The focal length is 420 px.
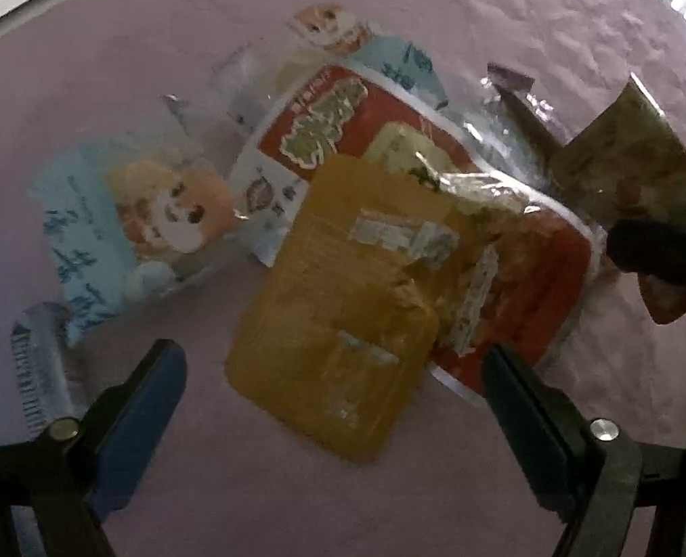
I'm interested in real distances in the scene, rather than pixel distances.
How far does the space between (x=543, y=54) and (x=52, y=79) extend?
0.310 metres

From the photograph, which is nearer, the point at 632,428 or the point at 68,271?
the point at 68,271

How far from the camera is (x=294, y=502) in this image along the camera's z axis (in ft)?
0.415

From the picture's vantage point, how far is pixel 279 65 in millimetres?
149

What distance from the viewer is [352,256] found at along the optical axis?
12.3 centimetres

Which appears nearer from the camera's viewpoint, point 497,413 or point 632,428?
point 497,413

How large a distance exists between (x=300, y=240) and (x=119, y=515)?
120 mm

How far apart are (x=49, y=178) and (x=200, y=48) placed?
4.74 inches

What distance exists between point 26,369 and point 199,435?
6.9 centimetres

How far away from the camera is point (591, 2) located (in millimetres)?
258

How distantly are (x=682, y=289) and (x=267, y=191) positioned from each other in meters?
0.148

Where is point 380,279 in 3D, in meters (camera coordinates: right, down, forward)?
(0.011, 0.000, 0.122)

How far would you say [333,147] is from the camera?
136mm

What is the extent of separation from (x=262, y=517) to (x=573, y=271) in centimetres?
13.9

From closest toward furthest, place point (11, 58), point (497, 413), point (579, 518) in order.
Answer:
1. point (579, 518)
2. point (497, 413)
3. point (11, 58)

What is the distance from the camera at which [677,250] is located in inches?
3.57

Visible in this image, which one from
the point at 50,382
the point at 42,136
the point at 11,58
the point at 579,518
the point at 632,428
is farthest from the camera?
the point at 11,58

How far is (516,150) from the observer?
6.27 inches

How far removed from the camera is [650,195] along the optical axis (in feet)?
0.315

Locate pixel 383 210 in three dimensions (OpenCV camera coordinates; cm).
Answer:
(1.2, -2.0, 12.4)

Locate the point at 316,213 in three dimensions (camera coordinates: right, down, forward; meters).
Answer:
(-0.008, -0.020, 0.125)

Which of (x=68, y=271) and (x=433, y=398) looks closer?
(x=68, y=271)

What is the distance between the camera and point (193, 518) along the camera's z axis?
121 millimetres
